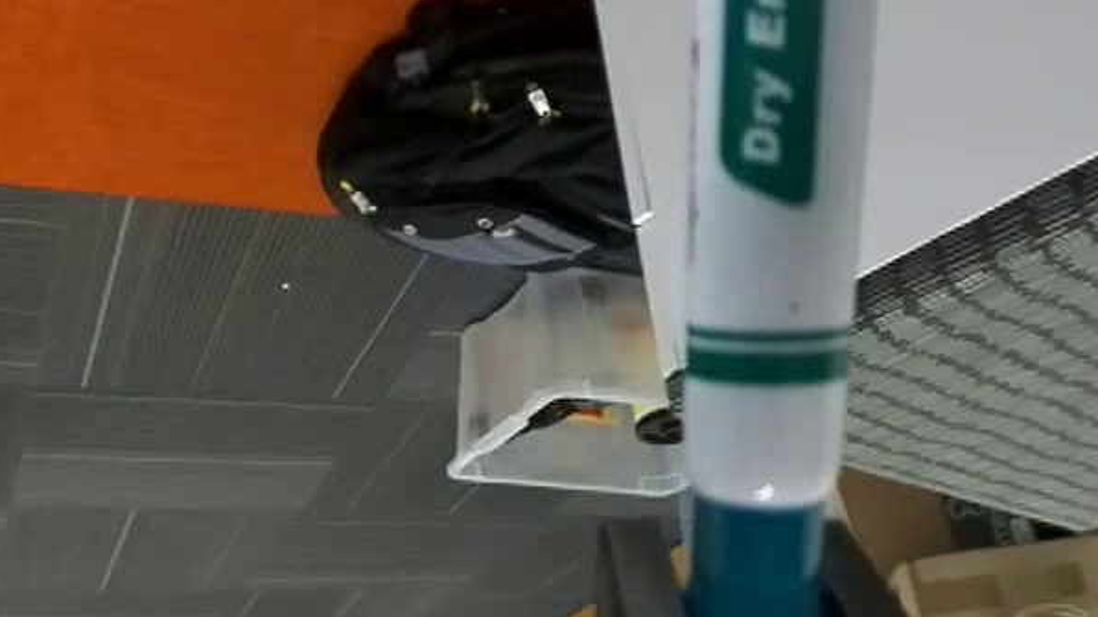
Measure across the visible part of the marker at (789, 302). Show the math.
True size ~ 1.6 cm
Edge pixels: (688, 299), (853, 304)
Size in the image = sqrt((853 - 688)**2 + (304 - 299)**2) = 165 px
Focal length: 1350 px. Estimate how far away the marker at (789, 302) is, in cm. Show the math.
Depth = focal length * true size / size in the image = 1350 * 1.6 / 165 = 13.1 cm
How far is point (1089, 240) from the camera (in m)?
0.92
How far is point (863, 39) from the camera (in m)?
0.12
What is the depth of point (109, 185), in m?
1.78
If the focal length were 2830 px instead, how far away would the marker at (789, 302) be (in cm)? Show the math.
Depth = focal length * true size / size in the image = 2830 * 1.6 / 165 = 27.4 cm
